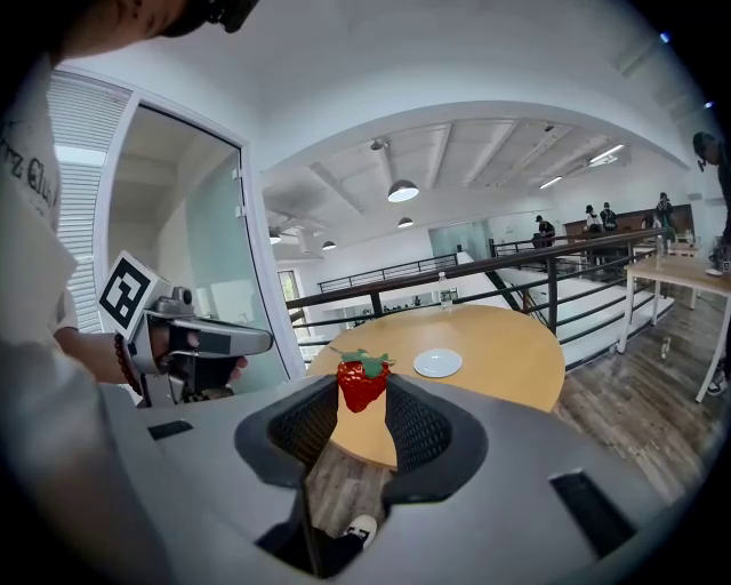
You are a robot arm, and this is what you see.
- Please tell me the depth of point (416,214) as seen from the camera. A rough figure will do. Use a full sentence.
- The camera is separated from point (416,214) by 5.96 m.
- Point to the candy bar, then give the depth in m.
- I can't find the candy bar in this picture.
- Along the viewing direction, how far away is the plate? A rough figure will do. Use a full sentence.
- From the viewpoint of this photo, the plate is 0.51 m away.
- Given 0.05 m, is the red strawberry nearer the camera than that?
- no
